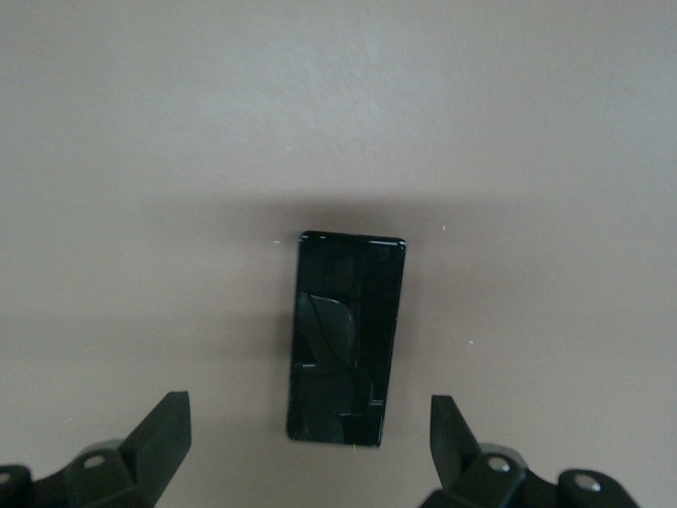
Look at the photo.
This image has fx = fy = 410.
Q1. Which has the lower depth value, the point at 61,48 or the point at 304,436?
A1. the point at 61,48

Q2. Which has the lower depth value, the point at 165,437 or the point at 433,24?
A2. the point at 165,437

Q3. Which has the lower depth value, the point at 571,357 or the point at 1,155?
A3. the point at 1,155

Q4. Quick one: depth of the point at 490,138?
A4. roughly 260 mm

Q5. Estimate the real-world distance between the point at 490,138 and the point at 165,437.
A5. roughly 240 mm

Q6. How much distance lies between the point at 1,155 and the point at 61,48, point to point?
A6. roughly 78 mm

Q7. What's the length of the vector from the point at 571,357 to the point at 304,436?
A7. roughly 205 mm

